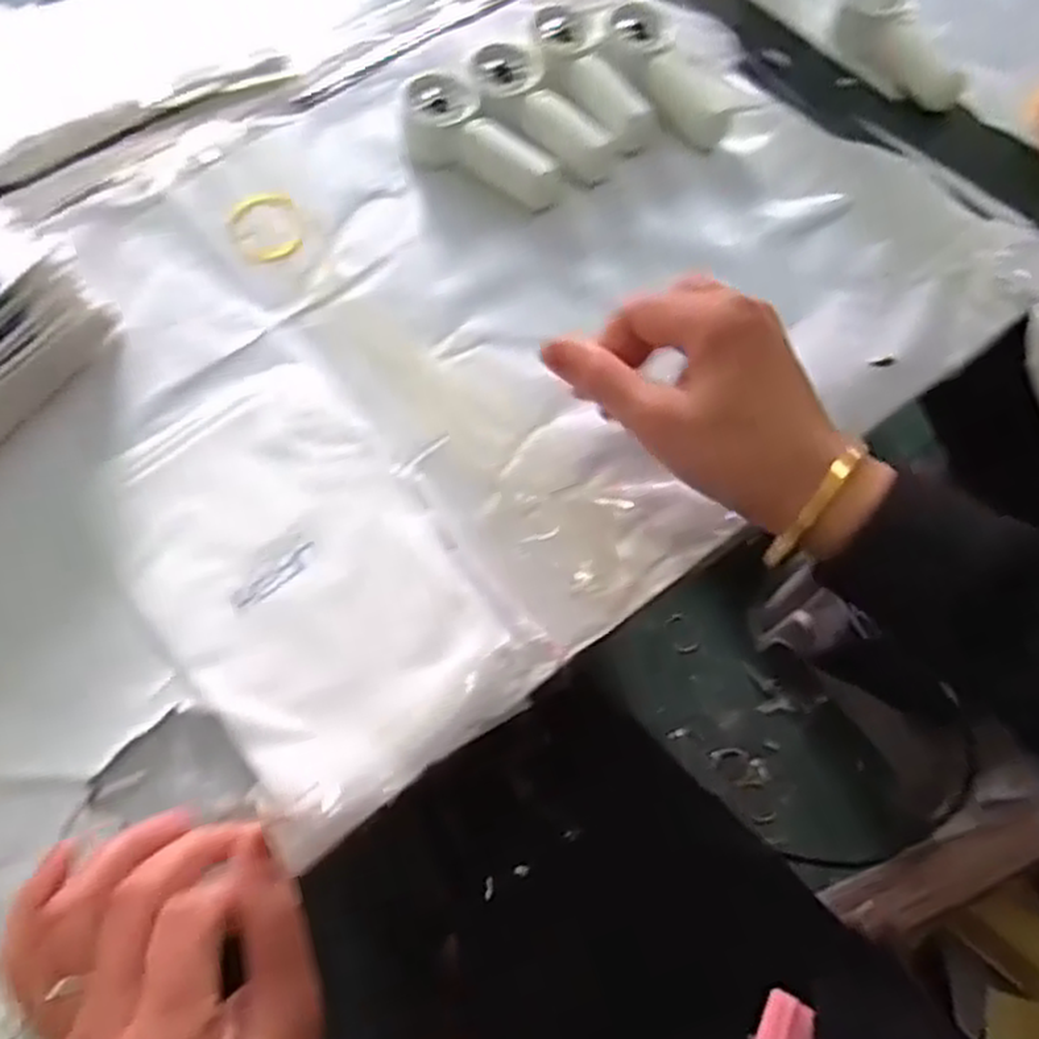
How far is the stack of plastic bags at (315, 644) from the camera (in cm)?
43.2
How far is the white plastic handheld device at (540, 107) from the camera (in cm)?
55.3
